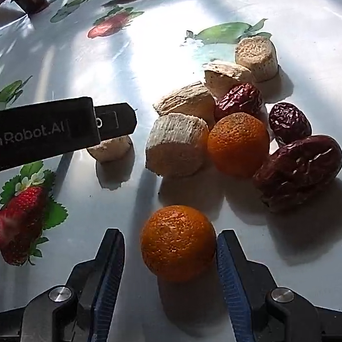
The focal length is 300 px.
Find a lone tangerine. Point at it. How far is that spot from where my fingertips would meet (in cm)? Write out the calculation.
Where the fingertips would meet: pixel (170, 241), depth ~ 12.9 cm
Lone tangerine: pixel (178, 243), depth ~ 11.4 cm
Ahead = object depth - fingertip depth = 11.4 - 12.9 = -1.5 cm
Right of the fingertips ~ 0.3 cm
Down from the fingertips ~ -0.4 cm
Straight-line distance = sqrt(ahead**2 + right**2 + down**2) = sqrt((-1.5)**2 + 0.3**2 + (-0.4)**2) = 1.6 cm
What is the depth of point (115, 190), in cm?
17.3
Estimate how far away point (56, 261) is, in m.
0.156
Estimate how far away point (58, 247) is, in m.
0.162
